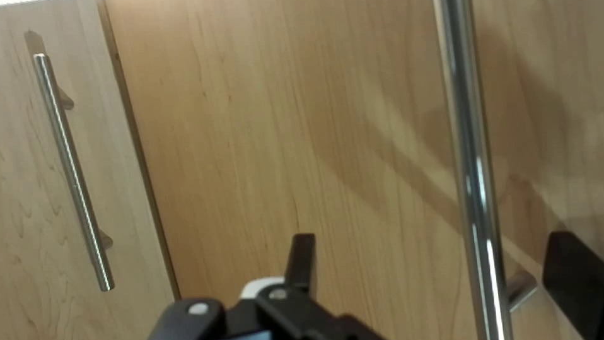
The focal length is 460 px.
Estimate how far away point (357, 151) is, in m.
0.43
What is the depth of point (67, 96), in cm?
40.3
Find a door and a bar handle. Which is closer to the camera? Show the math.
Door: at (244, 139), depth ~ 43.3 cm
Bar handle: at (75, 170), depth ~ 38.8 cm
Depths: 38.8 < 43.3
Closer: bar handle
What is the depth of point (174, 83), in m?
0.42
